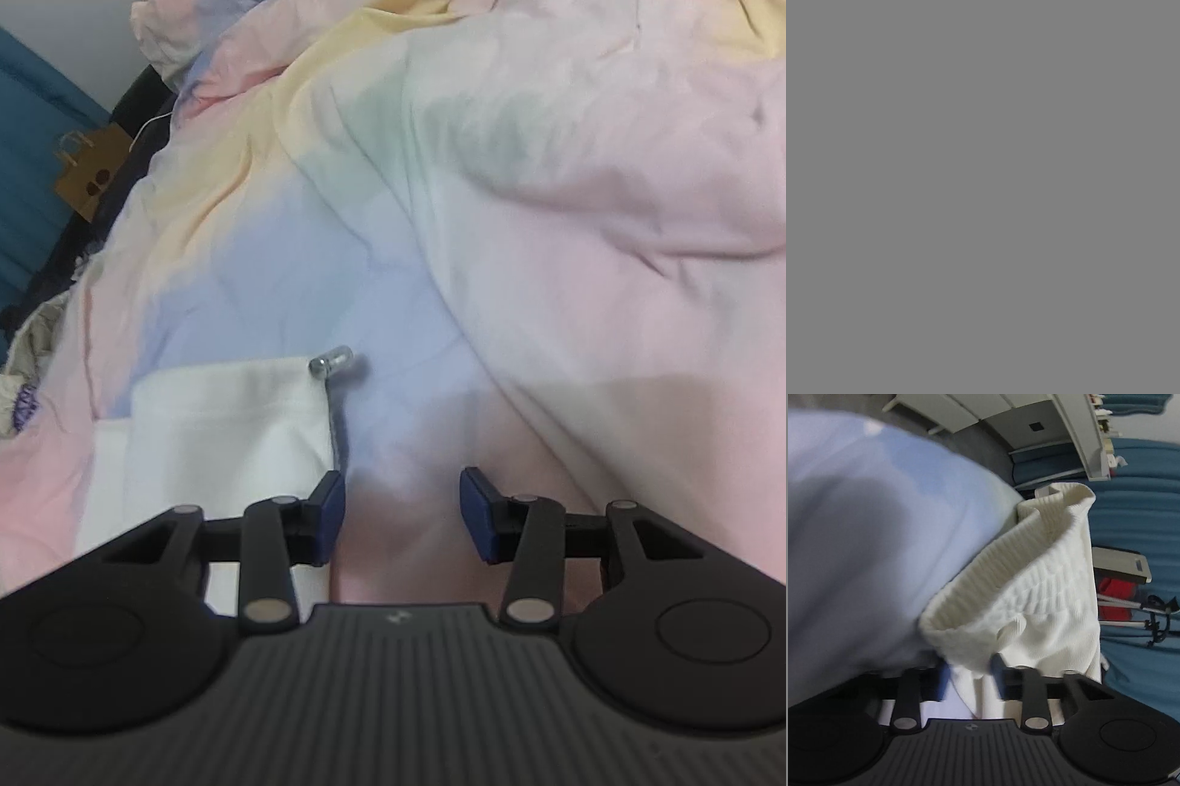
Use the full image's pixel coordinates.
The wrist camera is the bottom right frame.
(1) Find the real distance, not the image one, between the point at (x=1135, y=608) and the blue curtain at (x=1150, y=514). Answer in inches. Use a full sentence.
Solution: Taking depth into account, the point at (x=1135, y=608) and the blue curtain at (x=1150, y=514) are 29.2 inches apart.
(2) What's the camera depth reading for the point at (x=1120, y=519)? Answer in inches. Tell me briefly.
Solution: The camera depth at the point at (x=1120, y=519) is 54.8 inches.
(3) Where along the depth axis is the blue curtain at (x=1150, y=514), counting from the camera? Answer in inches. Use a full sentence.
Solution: The camera depth at the blue curtain at (x=1150, y=514) is 49.4 inches.
